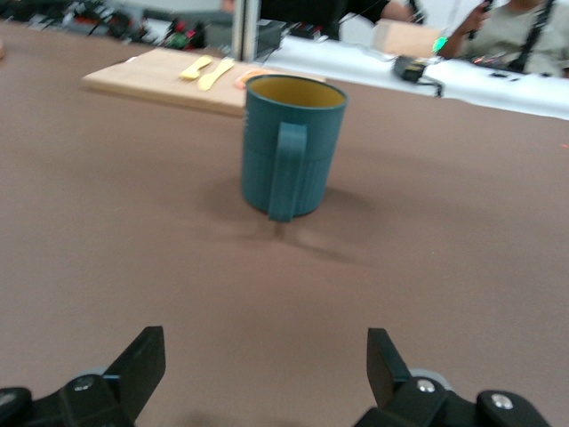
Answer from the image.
Query: Is the point at 268,233 nearer to the camera than the point at 321,33, or the other way round?
A: the point at 268,233 B: the point at 321,33
Result: A: the point at 268,233
Query: Please give distance of the point at 268,233 from the point at 195,123.
A: 23cm B: 12cm
Result: A: 23cm
Query: From the viewpoint of this shot, is the point at 195,123 under 20cm away?
A: No B: Yes
Result: A: No
